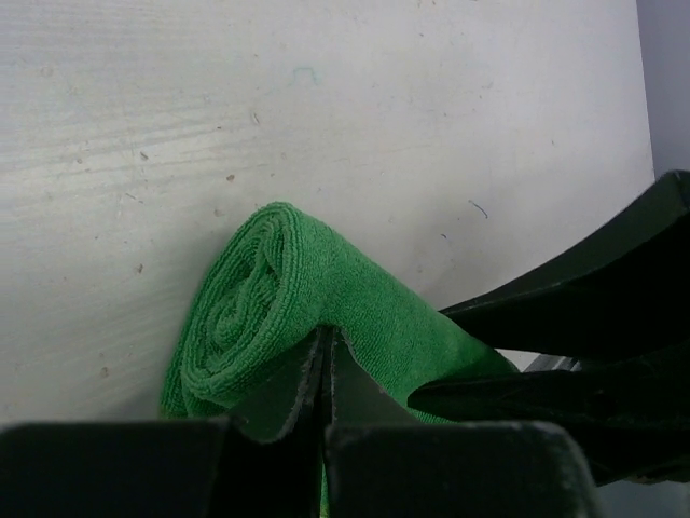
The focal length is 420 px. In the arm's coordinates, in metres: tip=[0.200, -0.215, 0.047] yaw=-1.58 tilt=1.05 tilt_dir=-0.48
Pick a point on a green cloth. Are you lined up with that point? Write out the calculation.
Green cloth: at (286, 277)
Going straight down, the gripper lands at: (271, 322)
Gap right in the picture: about -0.021 m (as if seen from straight overhead; perspective puts the point's pixel right of the landing spot)
Gap up in the picture: about 0.019 m
Picture right, in the arm's axes = (cos(yaw), sin(yaw)) = (cos(-1.58), sin(-1.58)) = (-0.009, -1.000)
Picture up, in the arm's axes = (-sin(yaw), cos(yaw)) = (1.000, -0.009)
Move = gap right * picture right + gap up * picture up = -0.021 * (-0.009, -1.000) + 0.019 * (1.000, -0.009) = (0.019, 0.021) m
New position = tip + move = (0.200, -0.215) + (0.019, 0.021) = (0.219, -0.194) m
Length of the move = sqrt(0.019^2 + 0.021^2) = 0.028 m
Lined up (within 0.02 m)? 0.028 >= 0.02, so no
